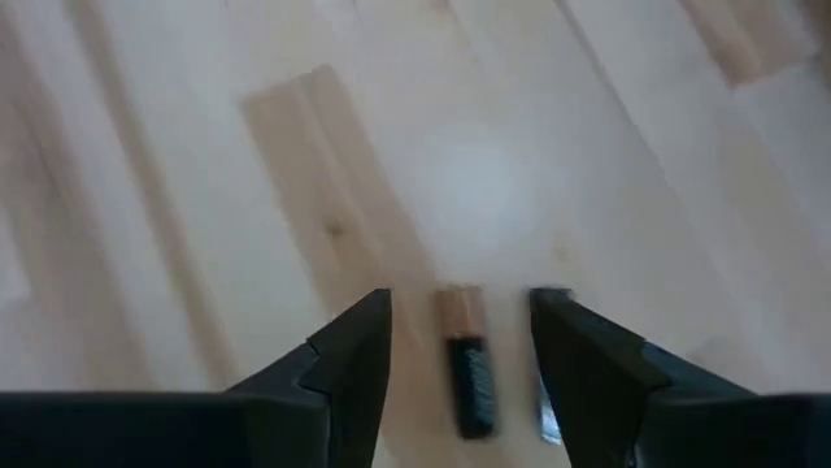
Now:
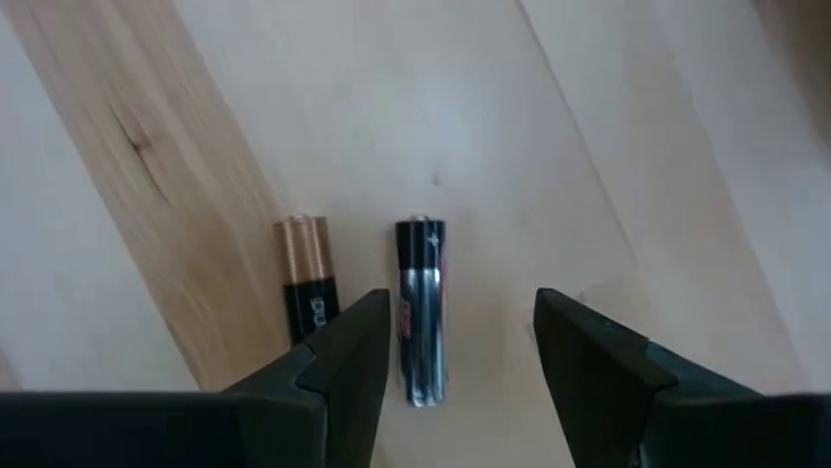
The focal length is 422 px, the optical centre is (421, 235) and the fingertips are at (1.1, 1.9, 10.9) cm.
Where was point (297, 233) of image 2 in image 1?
[454, 298]
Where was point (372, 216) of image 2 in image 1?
[512, 284]
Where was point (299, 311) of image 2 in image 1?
[456, 359]
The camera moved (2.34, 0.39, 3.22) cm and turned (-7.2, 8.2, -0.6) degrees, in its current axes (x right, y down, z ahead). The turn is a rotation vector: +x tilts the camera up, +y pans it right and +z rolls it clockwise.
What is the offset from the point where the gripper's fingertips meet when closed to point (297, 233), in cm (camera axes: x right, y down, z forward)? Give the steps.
Same point in image 1: (454, 298)
Lens distortion: small
With the camera's turn undone = (454, 298) rotated by (7.2, -8.2, 0.6) degrees = (393, 244)
Shift in x = 393 - 297 = 96 px
Pixels from centre = 393 - 421 = -28 px
Depth = (focal length * move right - pixels from centre * move ahead) / shift = (422 * 2.34 - (-28) * 3.22) / 96 = (987.48 - (-90.16)) / 96 = 1077.64 / 96 = 11.2 cm
Right of the camera = (x - centre x) * depth / focal length = (297 - 421) * 11.2 / 422 = -3.3 cm
Down from the camera = (y - centre y) * depth / focal length = (233 - 235) * 11.2 / 422 = -0.1 cm
Offset = (right, down, depth) - fingertips = (-3.3, -0.1, 11.2) - (1.1, 1.9, 10.9) = (-4.4, -2.0, 0.3) cm
Between the fingers? maybe
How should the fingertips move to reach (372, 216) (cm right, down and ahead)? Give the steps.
Same point in image 1: (512, 284)
Lens distortion: small
With the camera's turn undone = (512, 284) rotated by (7.2, -8.2, 0.6) degrees = (450, 231)
Shift in x = 450 - 372 = 78 px
Pixels from centre = 450 - 421 = 29 px
Depth = (focal length * move right - pixels from centre * move ahead) / shift = (422 * 2.34 - 29 * 3.22) / 78 = (987.48 - 93.38) / 78 = 894.1 / 78 = 11.5 cm
Right of the camera = (x - centre x) * depth / focal length = (372 - 421) * 11.5 / 422 = -1.3 cm
Down from the camera = (y - centre y) * depth / focal length = (216 - 235) * 11.5 / 422 = -0.5 cm
Offset = (right, down, depth) - fingertips = (-1.3, -0.5, 11.5) - (1.1, 1.9, 10.9) = (-2.4, -2.4, 0.6) cm
Between the fingers? no
